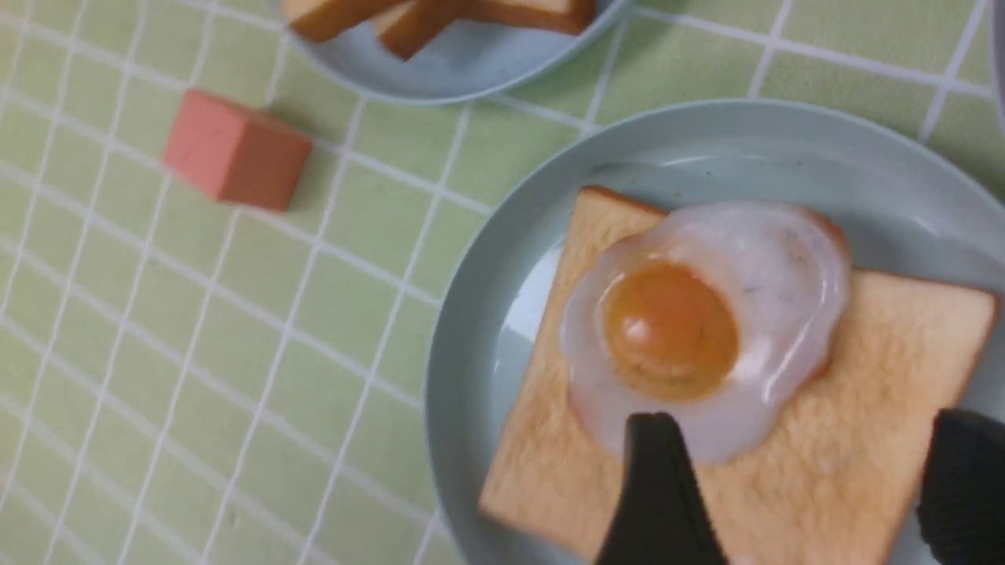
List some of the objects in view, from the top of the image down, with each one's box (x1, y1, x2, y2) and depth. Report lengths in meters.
1. light blue plate: [294, 0, 632, 104], 0.270 m
2. red cube: [163, 89, 312, 211], 0.279 m
3. light blue plate: [426, 100, 1005, 565], 0.204 m
4. toast slice: [480, 187, 997, 565], 0.196 m
5. fried egg: [561, 202, 851, 463], 0.200 m

